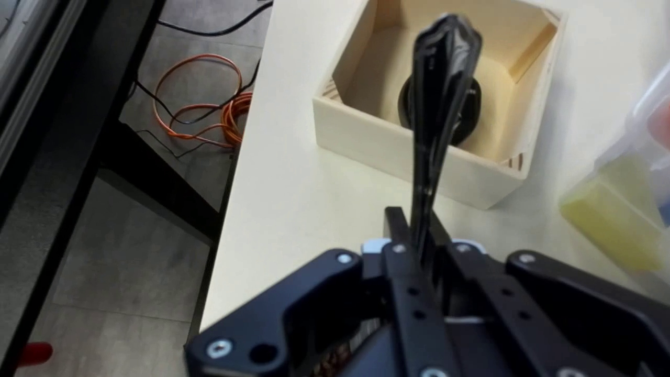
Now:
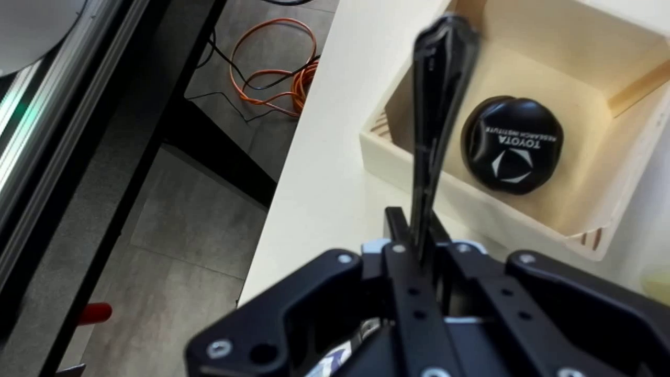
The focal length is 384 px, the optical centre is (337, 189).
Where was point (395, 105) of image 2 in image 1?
[339, 79]
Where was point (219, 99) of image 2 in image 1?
[145, 137]
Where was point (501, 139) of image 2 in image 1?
hidden
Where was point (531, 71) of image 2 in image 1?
hidden
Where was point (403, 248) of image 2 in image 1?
on the gripper
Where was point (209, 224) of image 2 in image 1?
[145, 269]
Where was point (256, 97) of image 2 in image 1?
[185, 131]
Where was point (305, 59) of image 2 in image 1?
[232, 92]
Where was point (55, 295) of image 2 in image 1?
out of view
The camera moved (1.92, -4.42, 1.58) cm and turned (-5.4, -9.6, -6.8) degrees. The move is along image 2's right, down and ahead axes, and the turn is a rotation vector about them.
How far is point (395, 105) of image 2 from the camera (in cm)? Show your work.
In image 1: (339, 79)
Lens distortion: small
Corrected for the turn = (339, 79) rotated by (5.4, 9.6, 6.8) degrees = (421, 41)
Shift in y = 41 - 105 = -64 px
Pixels from centre = 41 - 189 = -148 px
Depth = (focal length * move down - pixels from centre * move ahead) / shift = (384 * (-4.42) - (-148) * 1.58) / (-64) = (-1697.28 - (-233.84)) / (-64) = -1463.44 / (-64) = 22.9 cm
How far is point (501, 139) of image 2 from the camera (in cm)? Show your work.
In image 1: hidden, so can't triangulate
Depth ~ 20.7 cm
